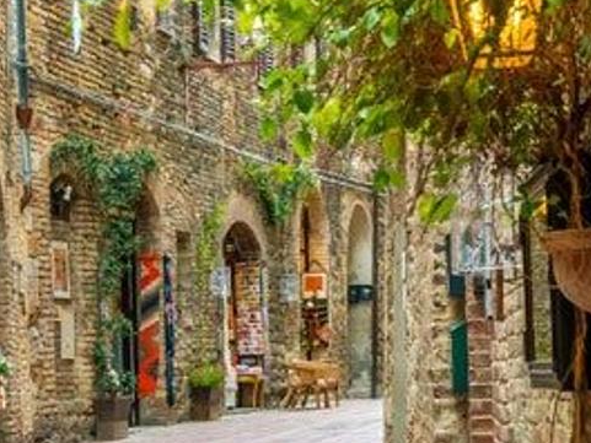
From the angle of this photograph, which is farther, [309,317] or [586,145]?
[309,317]

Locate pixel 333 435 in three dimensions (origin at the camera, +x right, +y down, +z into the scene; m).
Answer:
(0.41, 2.32, 19.74)

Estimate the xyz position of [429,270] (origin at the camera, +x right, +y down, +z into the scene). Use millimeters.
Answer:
(632, 232, 8601)

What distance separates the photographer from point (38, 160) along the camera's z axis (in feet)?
60.1

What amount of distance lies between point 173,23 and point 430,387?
15.3 meters

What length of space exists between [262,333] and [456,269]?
18026 millimetres

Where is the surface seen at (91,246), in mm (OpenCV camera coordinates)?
(-2253, 273, 19863)

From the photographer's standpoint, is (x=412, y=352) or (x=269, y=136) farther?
(x=412, y=352)

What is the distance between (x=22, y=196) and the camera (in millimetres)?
17695

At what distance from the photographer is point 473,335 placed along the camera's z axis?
7.99m

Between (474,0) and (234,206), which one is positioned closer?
(474,0)

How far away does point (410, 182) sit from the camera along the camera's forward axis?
31.0 ft

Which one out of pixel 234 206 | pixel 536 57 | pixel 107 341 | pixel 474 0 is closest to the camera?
pixel 474 0

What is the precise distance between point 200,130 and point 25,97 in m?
6.30

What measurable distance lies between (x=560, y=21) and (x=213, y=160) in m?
20.0

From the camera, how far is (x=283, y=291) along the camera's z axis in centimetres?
2658

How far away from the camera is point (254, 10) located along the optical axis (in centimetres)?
462

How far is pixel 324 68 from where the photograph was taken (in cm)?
469

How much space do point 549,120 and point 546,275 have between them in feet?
1.66

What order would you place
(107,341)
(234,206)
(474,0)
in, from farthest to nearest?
(234,206) > (107,341) > (474,0)

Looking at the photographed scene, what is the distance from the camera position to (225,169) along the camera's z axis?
81.7ft

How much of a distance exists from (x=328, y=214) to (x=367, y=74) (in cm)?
2472

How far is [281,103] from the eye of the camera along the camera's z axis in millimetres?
5130
